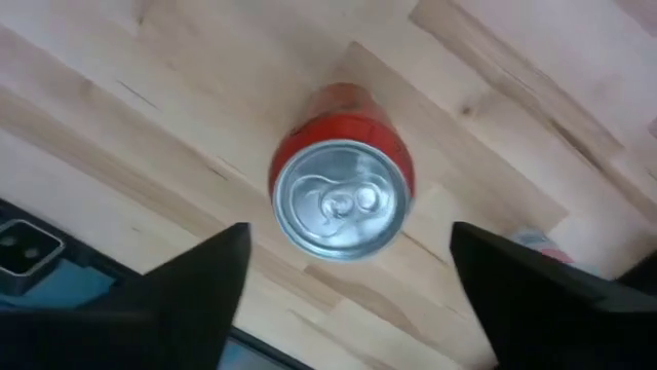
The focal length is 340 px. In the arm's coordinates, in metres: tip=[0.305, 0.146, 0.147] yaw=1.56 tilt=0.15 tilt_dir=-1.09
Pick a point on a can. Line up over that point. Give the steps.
Can: at (341, 169)
Spot straight below the gripper: (361, 202)
Error right in the picture ≈ -0.009 m
Error up in the picture ≈ 0.014 m
Picture right, in the arm's axes = (cos(yaw), sin(yaw)) = (cos(1.56), sin(1.56)) = (0.011, 1.000)
Picture up, in the arm's axes = (-sin(yaw), cos(yaw)) = (-1.000, 0.011)
Move = error right × picture right + error up × picture up = -0.009 × (0.011, 1.000) + 0.014 × (-1.000, 0.011) = (-0.014, -0.009) m
Goal = tip + move = (0.305, 0.146) + (-0.014, -0.009) = (0.291, 0.137) m
Distance to move = √((-0.014)² + (-0.009)²) = 0.017 m
Lined up before moving (within 0.02 m)? 0.017 < 0.02, so yes
